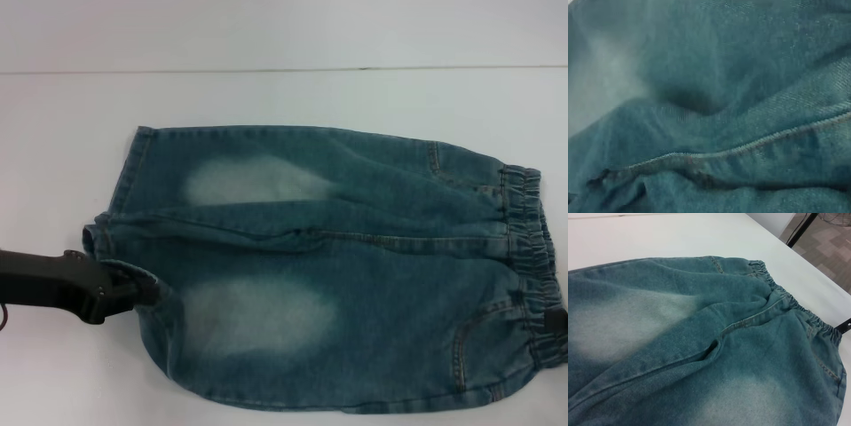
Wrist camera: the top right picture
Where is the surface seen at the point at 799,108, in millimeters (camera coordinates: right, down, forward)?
(39, 1, 267)

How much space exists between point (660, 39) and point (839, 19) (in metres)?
0.161

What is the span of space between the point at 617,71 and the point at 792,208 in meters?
0.229

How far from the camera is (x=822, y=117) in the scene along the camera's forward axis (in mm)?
255

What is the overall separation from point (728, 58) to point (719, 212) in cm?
8.0

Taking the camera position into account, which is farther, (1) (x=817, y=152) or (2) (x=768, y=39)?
(2) (x=768, y=39)

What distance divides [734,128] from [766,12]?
0.058 metres

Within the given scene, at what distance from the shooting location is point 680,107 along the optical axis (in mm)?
352

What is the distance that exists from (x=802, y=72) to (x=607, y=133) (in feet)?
0.538

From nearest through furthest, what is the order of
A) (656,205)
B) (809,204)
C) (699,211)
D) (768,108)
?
(809,204)
(768,108)
(699,211)
(656,205)

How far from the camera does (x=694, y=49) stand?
0.354 meters

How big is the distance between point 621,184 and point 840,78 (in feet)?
0.621

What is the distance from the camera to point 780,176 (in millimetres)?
275

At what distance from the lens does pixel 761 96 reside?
291mm

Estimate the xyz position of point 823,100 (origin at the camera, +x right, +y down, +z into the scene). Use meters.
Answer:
(0.048, -0.003, 0.256)

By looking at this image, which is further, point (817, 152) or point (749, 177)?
point (749, 177)

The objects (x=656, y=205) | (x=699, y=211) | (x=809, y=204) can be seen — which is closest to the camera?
(x=809, y=204)

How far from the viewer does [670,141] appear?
0.349 meters

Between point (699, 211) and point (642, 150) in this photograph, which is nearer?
point (699, 211)

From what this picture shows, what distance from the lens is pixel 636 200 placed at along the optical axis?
392 millimetres

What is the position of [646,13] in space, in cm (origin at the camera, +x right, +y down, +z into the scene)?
(-4.1, -6.1, 41.7)

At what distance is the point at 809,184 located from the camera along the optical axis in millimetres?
261

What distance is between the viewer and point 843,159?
245mm
